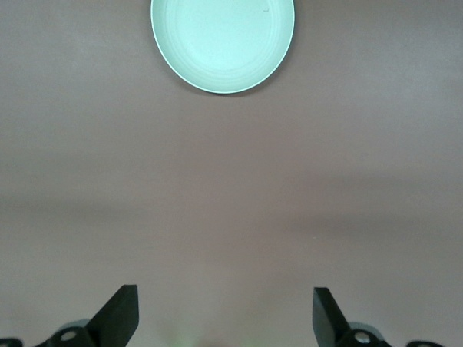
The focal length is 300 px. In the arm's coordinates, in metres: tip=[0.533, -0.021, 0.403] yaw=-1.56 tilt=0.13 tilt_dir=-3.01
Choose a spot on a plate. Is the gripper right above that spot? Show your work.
Plate: pixel (224, 45)
Spot straight below the gripper: (236, 164)
Offset right in the image: about -0.015 m
Offset up in the image: about 0.202 m
Image right, in the arm's axes = (cos(yaw), sin(yaw)) = (cos(-1.56), sin(-1.56)) = (0.011, -1.000)
Image up, in the arm's axes = (-sin(yaw), cos(yaw)) = (1.000, 0.011)
Move = offset right * image right + offset up * image up = -0.015 * (0.011, -1.000) + 0.202 * (1.000, 0.011) = (0.202, 0.017) m
New position = tip + move = (0.533, -0.021) + (0.202, 0.017) = (0.735, -0.004) m
Distance to move = sqrt(0.202^2 + 0.017^2) = 0.203 m
Lined up (within 0.02 m)? 0.203 >= 0.02, so no
